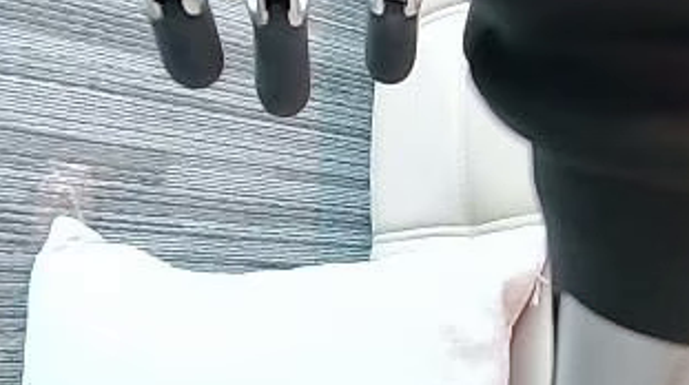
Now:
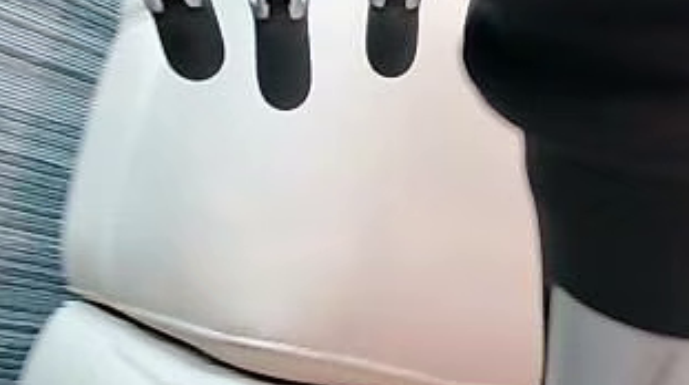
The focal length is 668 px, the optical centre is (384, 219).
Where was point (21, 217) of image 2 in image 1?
out of view
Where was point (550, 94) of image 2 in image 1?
on the gripper
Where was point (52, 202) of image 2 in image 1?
out of view
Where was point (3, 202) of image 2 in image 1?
out of view
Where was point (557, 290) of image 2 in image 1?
on the gripper
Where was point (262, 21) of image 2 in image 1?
on the gripper
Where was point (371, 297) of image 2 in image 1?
out of view
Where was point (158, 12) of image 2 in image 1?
on the gripper
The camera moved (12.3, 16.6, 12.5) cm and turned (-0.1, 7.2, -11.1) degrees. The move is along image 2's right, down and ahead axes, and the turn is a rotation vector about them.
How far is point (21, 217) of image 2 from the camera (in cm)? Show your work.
Same point in image 1: out of view, so can't triangulate
Estimated depth ~ 55.7 cm
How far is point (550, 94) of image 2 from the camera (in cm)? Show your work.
Same point in image 1: it moves with the camera, so can't triangulate
Estimated depth ~ 5.5 cm
